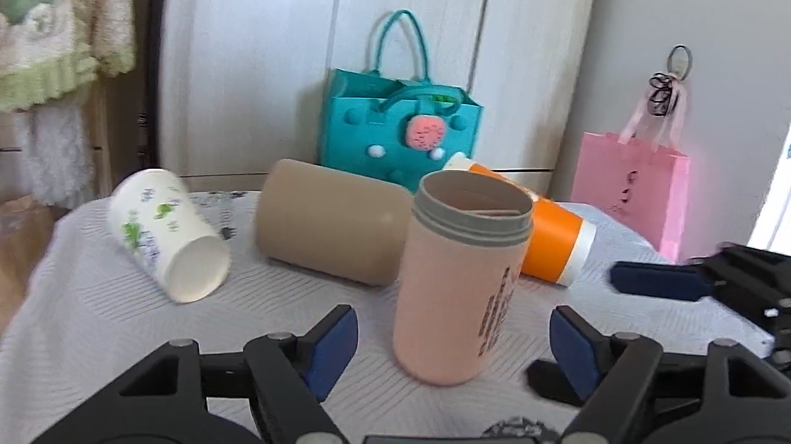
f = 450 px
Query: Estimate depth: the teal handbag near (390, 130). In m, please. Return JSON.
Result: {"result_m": 0.808}
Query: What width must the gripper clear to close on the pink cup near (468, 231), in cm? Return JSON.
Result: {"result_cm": 5.8}
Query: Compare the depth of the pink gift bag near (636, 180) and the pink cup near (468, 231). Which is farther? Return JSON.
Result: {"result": "pink gift bag"}
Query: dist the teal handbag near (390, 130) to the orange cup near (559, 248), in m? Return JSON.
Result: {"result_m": 0.520}
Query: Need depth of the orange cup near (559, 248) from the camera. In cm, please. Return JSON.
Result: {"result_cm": 35.8}
